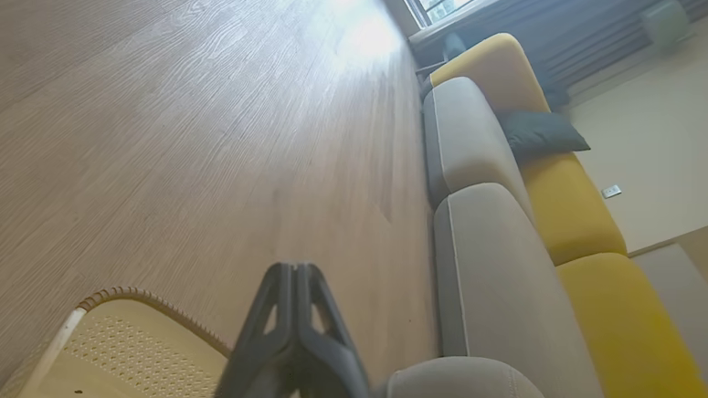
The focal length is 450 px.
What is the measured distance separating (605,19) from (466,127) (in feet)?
6.509

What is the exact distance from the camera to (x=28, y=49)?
596mm

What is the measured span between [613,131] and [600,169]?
381mm

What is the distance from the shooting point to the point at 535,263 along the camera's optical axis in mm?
1539

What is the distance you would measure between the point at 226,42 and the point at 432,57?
9.127 feet

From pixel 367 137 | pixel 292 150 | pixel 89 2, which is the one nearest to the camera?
pixel 89 2

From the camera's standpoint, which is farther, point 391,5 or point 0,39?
point 391,5

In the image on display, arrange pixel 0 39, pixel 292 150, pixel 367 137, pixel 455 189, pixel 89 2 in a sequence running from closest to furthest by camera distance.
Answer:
pixel 0 39
pixel 89 2
pixel 292 150
pixel 367 137
pixel 455 189

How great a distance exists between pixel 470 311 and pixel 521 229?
0.408 meters

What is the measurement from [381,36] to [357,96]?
1153 millimetres

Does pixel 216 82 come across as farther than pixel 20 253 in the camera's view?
Yes

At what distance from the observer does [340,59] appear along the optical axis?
1872 millimetres

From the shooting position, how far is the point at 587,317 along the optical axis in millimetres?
1797

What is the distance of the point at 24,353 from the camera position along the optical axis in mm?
427

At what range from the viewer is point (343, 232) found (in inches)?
47.26

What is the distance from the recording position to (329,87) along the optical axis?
63.18 inches

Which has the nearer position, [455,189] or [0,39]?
[0,39]

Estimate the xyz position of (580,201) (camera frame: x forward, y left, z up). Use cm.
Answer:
(227.6, -108.8, -1.4)

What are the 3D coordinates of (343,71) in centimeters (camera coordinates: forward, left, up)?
(184.7, 4.7, 51.8)

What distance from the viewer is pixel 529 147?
2650mm

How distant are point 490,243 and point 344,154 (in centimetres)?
59.9

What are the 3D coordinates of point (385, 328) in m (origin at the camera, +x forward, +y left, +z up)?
(1.171, -0.081, -0.340)

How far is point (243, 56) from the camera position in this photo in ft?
3.785
